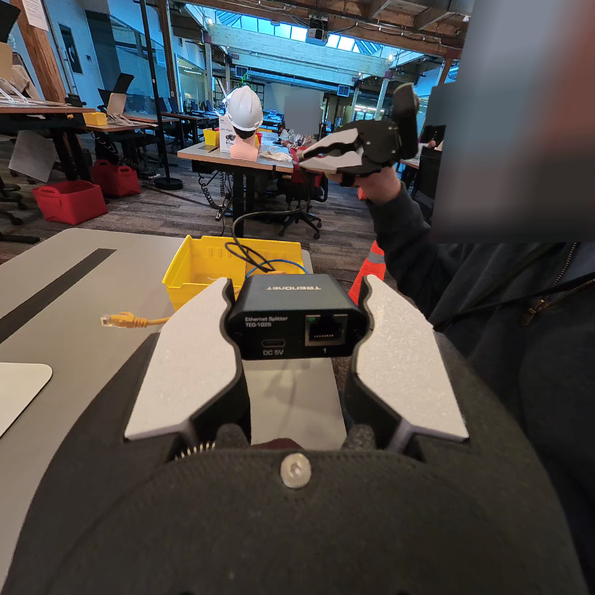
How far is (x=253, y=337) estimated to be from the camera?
3.73 inches

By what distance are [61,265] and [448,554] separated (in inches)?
33.26

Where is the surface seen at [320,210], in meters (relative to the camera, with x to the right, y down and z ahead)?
(0.331, -1.263, 3.626)

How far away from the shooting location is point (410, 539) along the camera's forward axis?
41 millimetres

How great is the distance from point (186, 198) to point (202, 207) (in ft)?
1.331

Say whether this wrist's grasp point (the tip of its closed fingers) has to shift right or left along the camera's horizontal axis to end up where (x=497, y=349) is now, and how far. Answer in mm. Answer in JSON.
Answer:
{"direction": "right", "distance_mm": 223}

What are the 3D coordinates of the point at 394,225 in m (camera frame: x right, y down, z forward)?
(0.191, -0.141, 0.489)

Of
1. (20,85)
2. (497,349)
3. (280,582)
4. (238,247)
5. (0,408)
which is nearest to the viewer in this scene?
(280,582)

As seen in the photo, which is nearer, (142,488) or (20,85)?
(142,488)

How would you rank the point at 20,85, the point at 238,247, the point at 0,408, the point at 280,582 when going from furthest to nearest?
1. the point at 20,85
2. the point at 238,247
3. the point at 0,408
4. the point at 280,582

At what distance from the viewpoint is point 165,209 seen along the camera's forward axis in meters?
2.855

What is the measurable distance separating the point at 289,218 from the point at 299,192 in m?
0.421

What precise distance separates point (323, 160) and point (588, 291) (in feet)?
1.189

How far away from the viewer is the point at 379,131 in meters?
0.402

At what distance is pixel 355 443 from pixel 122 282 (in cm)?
69.2

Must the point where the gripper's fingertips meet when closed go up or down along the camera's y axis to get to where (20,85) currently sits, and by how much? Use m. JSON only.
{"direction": "up", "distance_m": 2.372}

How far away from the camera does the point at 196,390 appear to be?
0.069 metres

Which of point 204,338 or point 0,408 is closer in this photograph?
point 204,338

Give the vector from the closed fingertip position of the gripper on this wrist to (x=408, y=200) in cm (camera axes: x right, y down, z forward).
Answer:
(21.1, -17.3, 33.0)

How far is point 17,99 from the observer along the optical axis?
185.5cm

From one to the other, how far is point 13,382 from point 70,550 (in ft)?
1.652

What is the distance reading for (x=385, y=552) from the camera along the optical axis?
4.0cm

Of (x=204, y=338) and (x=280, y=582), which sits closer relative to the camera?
(x=280, y=582)

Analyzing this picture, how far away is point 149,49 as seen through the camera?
8.904ft

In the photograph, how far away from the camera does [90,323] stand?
0.479 metres

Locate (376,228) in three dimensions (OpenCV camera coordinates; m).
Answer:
(0.164, -0.143, 0.517)

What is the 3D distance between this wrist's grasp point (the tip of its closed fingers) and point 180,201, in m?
3.572
